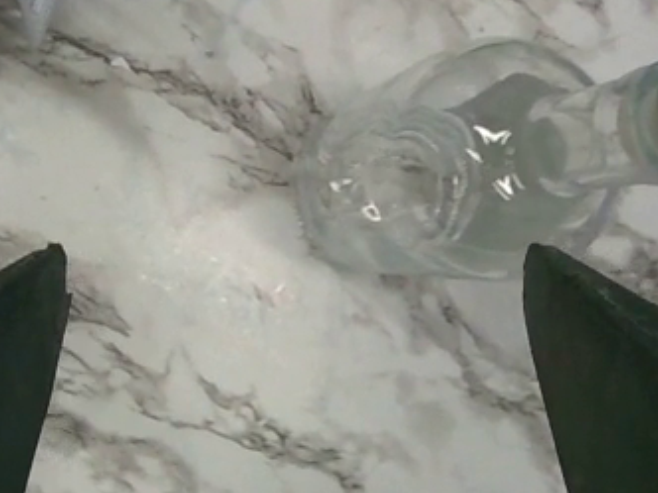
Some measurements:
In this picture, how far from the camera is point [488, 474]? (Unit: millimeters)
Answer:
433
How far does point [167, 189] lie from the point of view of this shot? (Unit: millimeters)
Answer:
379
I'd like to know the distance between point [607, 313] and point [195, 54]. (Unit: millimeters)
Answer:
315
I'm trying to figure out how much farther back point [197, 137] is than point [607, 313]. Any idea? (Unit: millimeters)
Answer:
277
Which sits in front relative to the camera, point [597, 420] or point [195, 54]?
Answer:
point [597, 420]
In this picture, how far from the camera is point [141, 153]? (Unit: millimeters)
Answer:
375
